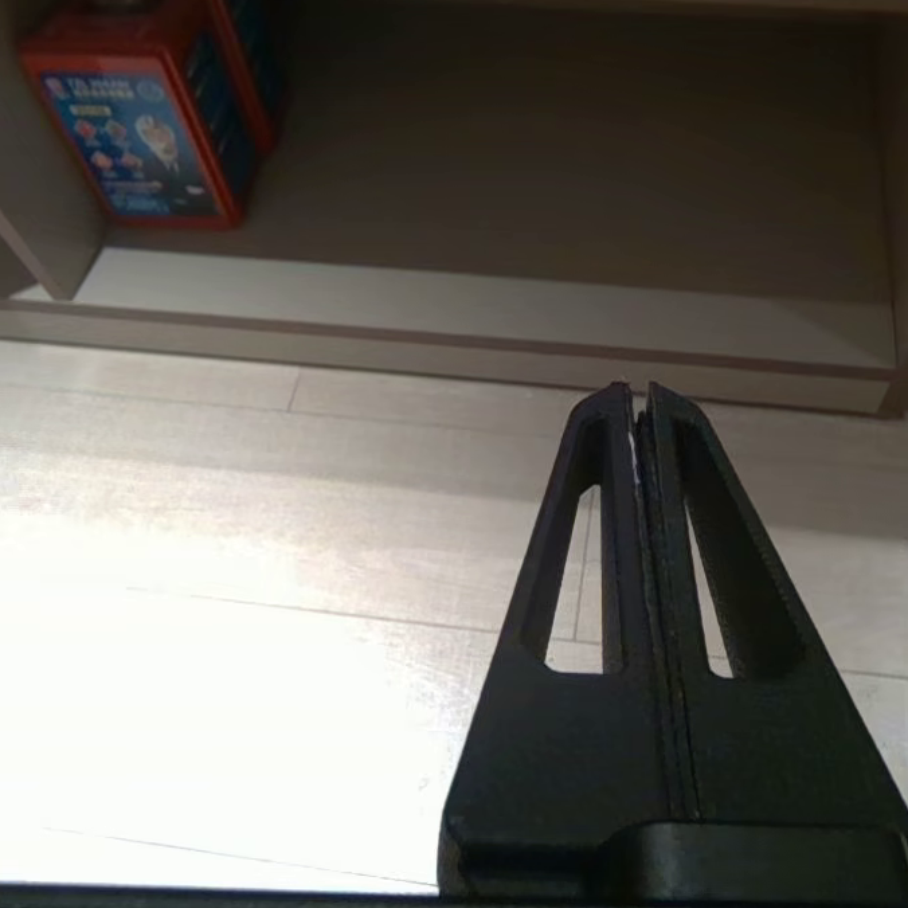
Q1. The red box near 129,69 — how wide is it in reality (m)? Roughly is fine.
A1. about 0.16 metres

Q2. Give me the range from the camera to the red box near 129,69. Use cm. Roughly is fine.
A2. about 73 centimetres

